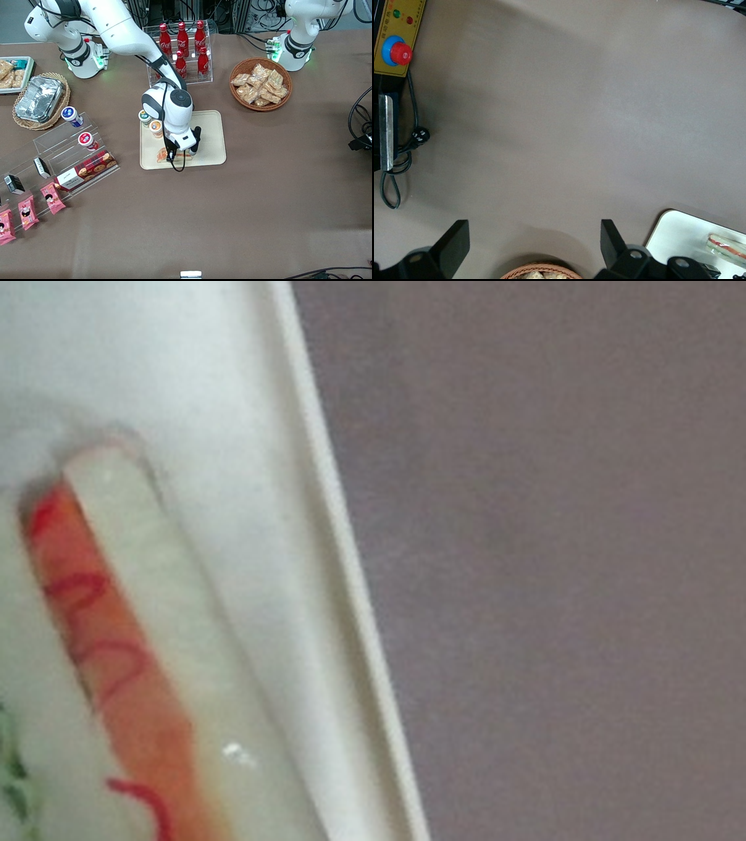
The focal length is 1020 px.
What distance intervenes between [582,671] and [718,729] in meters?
0.039

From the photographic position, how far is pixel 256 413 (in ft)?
0.604

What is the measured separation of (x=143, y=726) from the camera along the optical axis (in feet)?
0.445

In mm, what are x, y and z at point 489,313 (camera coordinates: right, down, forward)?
(22, -46, 193)

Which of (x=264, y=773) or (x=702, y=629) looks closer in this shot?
(x=264, y=773)

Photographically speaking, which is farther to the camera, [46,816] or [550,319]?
[550,319]

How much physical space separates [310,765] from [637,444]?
0.302 ft

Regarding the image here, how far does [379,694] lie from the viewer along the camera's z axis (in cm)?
19.9

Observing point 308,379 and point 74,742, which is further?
point 308,379

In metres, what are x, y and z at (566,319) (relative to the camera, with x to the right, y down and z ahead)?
(0.037, -0.046, 0.198)

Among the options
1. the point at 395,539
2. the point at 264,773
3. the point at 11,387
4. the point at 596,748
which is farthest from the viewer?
the point at 596,748

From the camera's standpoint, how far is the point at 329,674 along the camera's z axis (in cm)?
19.6

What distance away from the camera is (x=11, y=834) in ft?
0.450

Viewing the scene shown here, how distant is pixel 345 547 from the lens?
0.193 m

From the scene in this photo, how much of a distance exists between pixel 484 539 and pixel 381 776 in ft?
0.170

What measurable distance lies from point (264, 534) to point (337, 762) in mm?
48

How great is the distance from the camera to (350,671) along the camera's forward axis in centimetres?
19.7

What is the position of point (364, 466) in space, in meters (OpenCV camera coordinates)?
(-0.002, -0.017, 0.191)

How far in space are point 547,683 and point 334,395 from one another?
74 mm

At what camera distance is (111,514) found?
15.0 cm

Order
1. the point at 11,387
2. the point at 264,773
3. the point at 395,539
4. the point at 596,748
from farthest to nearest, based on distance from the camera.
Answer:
the point at 596,748, the point at 395,539, the point at 11,387, the point at 264,773

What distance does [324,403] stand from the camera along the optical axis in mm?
187

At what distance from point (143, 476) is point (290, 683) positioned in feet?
0.183
